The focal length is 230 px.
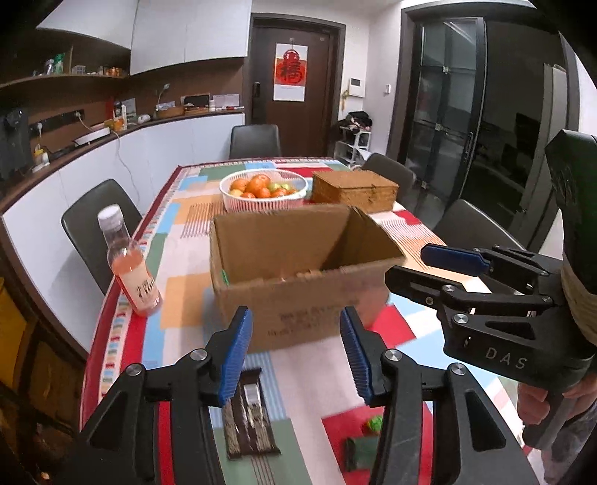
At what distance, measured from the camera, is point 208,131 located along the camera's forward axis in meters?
1.641

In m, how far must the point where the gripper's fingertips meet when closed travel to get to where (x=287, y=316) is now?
0.142

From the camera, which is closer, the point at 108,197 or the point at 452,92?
the point at 108,197

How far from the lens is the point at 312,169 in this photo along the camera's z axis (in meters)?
1.043

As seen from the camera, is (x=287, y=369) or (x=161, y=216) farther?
(x=161, y=216)

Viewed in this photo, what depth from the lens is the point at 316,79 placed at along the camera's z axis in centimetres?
195.0

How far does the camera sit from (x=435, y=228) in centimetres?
71.6

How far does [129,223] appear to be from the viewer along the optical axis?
743 millimetres

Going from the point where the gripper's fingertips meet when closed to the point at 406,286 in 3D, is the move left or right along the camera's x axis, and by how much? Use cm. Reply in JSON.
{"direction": "right", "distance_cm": 6.7}

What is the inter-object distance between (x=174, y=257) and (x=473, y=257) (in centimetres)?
52.8

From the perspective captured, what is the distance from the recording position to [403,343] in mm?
334

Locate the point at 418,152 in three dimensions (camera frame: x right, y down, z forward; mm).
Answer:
(1051, -864, 1622)

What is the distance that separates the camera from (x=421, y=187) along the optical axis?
1.676 meters

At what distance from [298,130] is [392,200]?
6.573 feet

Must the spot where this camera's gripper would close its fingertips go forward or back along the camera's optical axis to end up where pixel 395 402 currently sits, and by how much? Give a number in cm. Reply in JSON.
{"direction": "back", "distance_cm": 7.5}

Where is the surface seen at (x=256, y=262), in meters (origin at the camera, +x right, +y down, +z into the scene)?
(-0.068, 0.015, 0.389)

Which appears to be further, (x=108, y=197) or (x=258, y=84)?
(x=258, y=84)

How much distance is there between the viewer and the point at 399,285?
5.26 inches

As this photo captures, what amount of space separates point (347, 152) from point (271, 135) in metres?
0.964

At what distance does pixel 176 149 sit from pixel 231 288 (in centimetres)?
196.3

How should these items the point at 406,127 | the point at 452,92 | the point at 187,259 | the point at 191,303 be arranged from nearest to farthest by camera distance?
the point at 191,303 < the point at 187,259 < the point at 452,92 < the point at 406,127

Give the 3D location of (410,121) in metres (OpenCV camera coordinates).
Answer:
(1.007, -1.158, 1.579)

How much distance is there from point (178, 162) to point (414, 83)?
217.4cm

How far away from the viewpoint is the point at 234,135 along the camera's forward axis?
1.534 meters

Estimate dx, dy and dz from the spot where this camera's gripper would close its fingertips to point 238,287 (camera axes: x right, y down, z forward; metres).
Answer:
(-0.055, -0.002, 0.085)

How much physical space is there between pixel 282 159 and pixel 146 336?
3.587 ft

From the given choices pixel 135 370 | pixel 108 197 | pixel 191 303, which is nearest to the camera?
pixel 135 370
